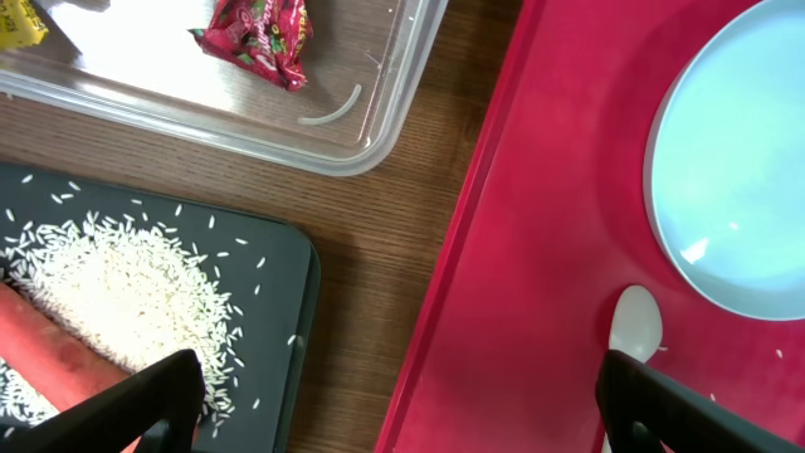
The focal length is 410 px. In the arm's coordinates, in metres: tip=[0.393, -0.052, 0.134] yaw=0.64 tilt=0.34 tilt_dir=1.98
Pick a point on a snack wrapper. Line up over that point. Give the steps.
Snack wrapper: pixel (23, 29)
Spot straight below the gripper: (381, 254)
Gap right in the image ≈ -0.170 m
Gap up in the image ≈ 0.113 m
Image right, in the arm's axes = (cos(yaw), sin(yaw)) = (cos(0.64), sin(0.64)) = (0.802, 0.597)
Image up, in the arm's axes = (-sin(yaw), cos(yaw)) = (-0.597, 0.802)
Move = gap right × image right + gap up × image up = -0.170 × (0.802, 0.597) + 0.113 × (-0.597, 0.802) = (-0.204, -0.011) m
New position = tip + move = (0.393, -0.052) + (-0.204, -0.011) = (0.189, -0.063) m
Length of the move = √((-0.204)² + (-0.011)²) = 0.204 m
Lined up already (within 0.02 m)? 0.204 ≥ 0.02, so no
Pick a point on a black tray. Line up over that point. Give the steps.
Black tray: pixel (278, 310)
Spot straight below the gripper: (381, 254)
Gap right in the image ≈ -0.059 m
Gap up in the image ≈ -0.032 m
Image right, in the arm's axes = (cos(yaw), sin(yaw)) = (cos(0.64), sin(0.64)) = (0.802, 0.597)
Image up, in the arm's axes = (-sin(yaw), cos(yaw)) = (-0.597, 0.802)
Move = gap right × image right + gap up × image up = -0.059 × (0.802, 0.597) + (-0.032) × (-0.597, 0.802) = (-0.028, -0.061) m
New position = tip + move = (0.393, -0.052) + (-0.028, -0.061) = (0.365, -0.113) m
Length of the move = √((-0.028)² + (-0.061)²) = 0.067 m
Lined up already (within 0.02 m)? 0.067 ≥ 0.02, so no
